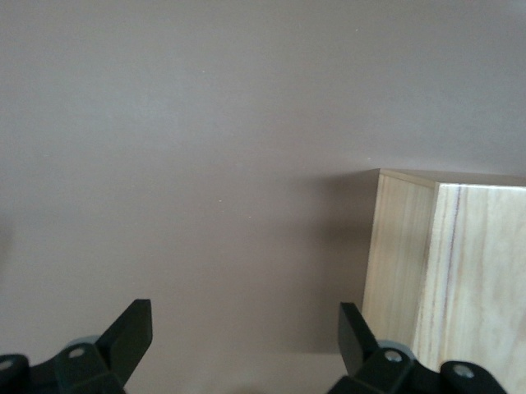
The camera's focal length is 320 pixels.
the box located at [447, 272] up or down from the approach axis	Down
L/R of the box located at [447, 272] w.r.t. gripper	Right
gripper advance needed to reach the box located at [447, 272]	26.8 cm
